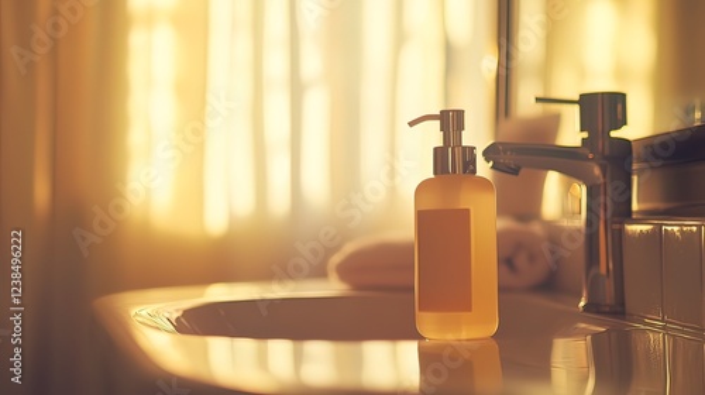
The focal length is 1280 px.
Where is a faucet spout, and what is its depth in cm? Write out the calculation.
Location: (598, 185)
Opposite edges: (570, 100), (615, 312)
Size in the image = √((615 − 570)² + (312 − 100)²) = 217 px
Actual size ≈ 18.8 cm
Depth = focal length × actual size / size in the image = 1280 × 18.8 / 217 = 110.9 cm
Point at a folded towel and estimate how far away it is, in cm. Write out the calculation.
Location: (399, 258)
Opposite edges: (329, 264), (546, 256)
Size in the image = √((546 − 329)² + (264 − 256)²) = 217 px
Actual size ≈ 23.0 cm
Depth = focal length × actual size / size in the image = 1280 × 23.0 / 217 = 135.7 cm
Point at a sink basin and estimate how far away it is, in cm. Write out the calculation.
Location: (293, 316)
Opposite edges: (136, 316), (412, 316)
Size in the image = 412 − 136 = 276 px
Actual size ≈ 27.5 cm
Depth = focal length × actual size / size in the image = 1280 × 27.5 / 276 = 127.5 cm
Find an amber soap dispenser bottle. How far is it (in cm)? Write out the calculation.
Location: (454, 240)
Opposite edges: (451, 110), (457, 336)
Size in the image = √((457 − 451)² + (336 − 110)²) = 226 px
Actual size ≈ 17.8 cm
Depth = focal length × actual size / size in the image = 1280 × 17.8 / 226 = 100.8 cm
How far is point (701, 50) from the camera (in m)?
1.100
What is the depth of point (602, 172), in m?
1.118
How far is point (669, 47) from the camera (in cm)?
116.0
